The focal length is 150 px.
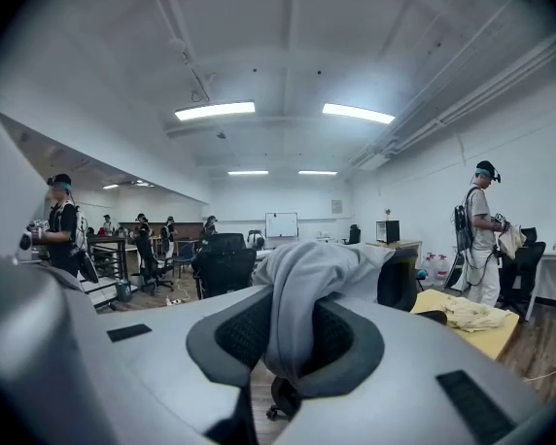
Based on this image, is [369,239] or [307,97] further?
[369,239]

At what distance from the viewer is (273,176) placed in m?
5.740

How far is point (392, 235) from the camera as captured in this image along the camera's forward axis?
9.004 ft

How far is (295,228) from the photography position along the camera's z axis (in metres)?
5.635

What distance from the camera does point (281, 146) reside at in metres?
4.135

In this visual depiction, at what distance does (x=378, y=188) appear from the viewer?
4.092 m

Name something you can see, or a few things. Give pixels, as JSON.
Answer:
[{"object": "grey garment", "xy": [296, 292]}]

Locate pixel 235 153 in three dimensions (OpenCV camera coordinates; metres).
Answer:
(-1.395, -2.245, 4.428)

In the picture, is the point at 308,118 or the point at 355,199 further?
the point at 355,199

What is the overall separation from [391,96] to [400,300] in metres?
3.891

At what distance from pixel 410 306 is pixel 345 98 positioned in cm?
367.1

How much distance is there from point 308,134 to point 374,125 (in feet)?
5.718

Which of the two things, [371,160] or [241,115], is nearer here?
[241,115]

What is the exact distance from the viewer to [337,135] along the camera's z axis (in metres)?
3.473

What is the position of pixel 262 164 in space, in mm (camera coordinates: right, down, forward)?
(-578, -2154, 5244)

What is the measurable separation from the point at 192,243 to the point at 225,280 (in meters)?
2.960

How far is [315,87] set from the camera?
2179 millimetres

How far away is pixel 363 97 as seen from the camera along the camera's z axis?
2.201 meters
